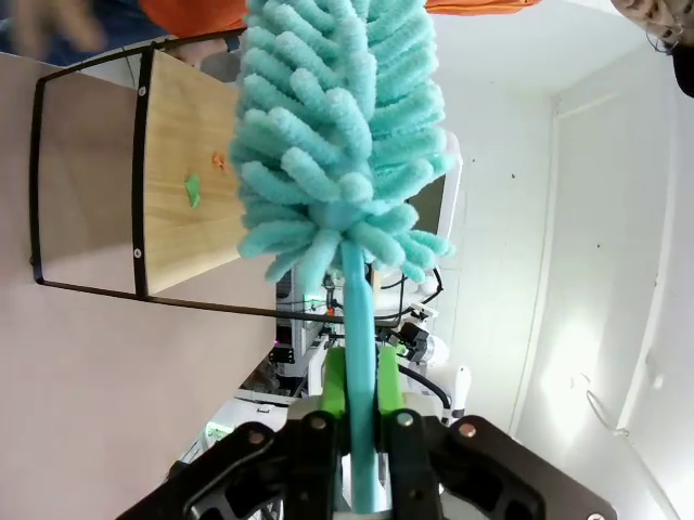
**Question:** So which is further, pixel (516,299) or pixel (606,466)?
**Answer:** Pixel (516,299)

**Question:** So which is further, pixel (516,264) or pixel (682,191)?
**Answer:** Pixel (516,264)

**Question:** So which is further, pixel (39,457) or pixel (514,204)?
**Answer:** Pixel (514,204)

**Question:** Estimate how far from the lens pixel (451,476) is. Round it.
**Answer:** About 0.1 m

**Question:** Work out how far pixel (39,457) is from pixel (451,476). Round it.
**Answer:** About 0.4 m

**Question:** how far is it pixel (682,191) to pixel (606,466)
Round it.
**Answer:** About 1.7 m

